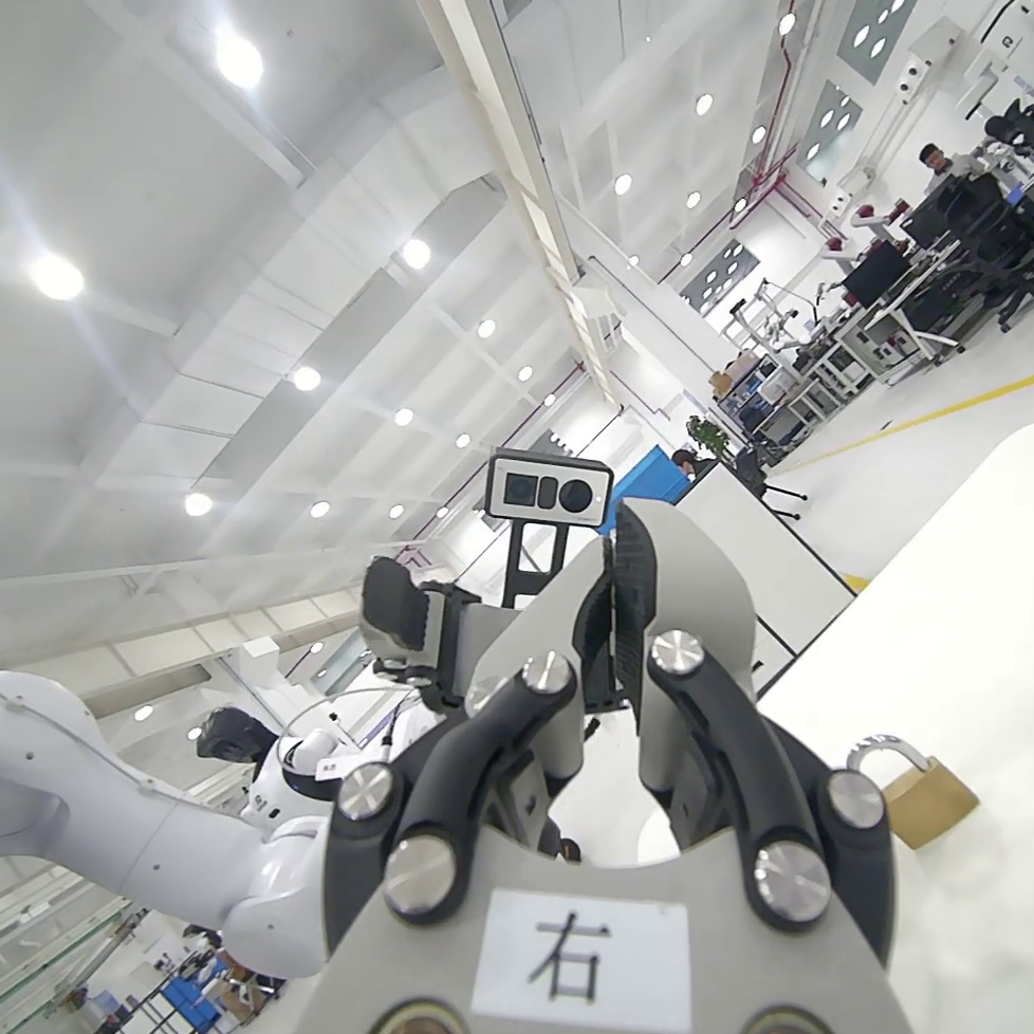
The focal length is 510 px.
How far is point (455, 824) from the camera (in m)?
0.067
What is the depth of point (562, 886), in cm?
6.3
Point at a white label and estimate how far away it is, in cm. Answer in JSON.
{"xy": [557, 959], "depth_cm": 5.6}
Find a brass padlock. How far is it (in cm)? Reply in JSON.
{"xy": [928, 800], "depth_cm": 26.7}
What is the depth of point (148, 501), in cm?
416.2
